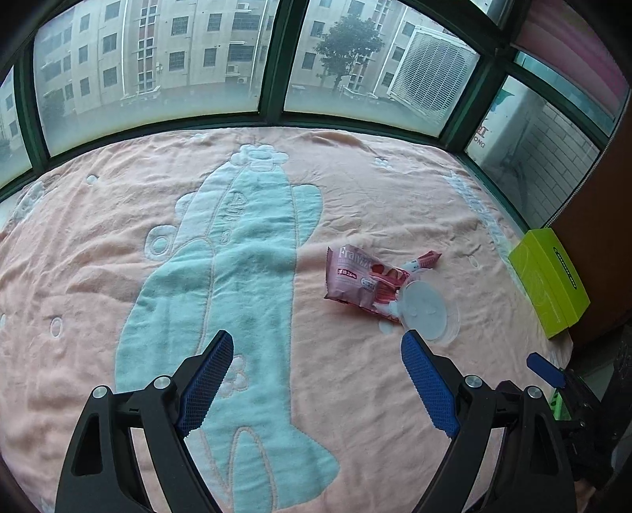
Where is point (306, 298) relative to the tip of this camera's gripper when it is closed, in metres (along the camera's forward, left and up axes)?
(0.123, 0.009, 0.004)

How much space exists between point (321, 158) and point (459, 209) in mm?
309

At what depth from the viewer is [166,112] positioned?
0.375m

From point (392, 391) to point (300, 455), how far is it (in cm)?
10.9

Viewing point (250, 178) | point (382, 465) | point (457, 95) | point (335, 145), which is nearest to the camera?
point (382, 465)

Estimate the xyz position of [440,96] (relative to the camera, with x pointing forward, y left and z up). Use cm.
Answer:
(54.5, -39.2, 53.9)

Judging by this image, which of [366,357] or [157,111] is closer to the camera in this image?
[366,357]

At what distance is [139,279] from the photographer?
0.214 metres

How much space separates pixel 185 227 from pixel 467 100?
86.7cm

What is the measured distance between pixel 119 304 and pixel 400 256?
0.352 meters

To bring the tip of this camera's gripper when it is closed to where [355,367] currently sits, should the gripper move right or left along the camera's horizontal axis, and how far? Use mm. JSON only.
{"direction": "right", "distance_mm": 39}

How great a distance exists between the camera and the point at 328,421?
18.5cm

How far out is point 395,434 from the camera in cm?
18.5

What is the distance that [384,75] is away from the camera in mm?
463

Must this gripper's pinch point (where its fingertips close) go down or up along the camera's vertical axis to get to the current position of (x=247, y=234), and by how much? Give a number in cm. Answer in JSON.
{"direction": "up", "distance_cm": 7.6}

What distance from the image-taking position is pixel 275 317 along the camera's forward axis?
0.233 meters

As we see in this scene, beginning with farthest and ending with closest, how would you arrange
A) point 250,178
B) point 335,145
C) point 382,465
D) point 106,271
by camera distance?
point 335,145, point 250,178, point 106,271, point 382,465

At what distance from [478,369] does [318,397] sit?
0.211 m

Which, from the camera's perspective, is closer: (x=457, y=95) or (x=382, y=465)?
(x=382, y=465)

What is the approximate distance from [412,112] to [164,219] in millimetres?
717

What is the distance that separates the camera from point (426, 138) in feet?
2.155

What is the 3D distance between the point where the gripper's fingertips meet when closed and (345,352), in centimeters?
11.2

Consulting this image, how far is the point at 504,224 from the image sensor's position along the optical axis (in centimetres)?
48.4

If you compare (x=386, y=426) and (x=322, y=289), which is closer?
(x=386, y=426)

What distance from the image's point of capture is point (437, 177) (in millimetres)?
508

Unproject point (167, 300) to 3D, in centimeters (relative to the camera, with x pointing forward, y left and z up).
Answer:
(21.4, 15.1, -3.2)

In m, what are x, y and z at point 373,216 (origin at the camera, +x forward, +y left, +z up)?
(0.354, -0.087, 0.078)
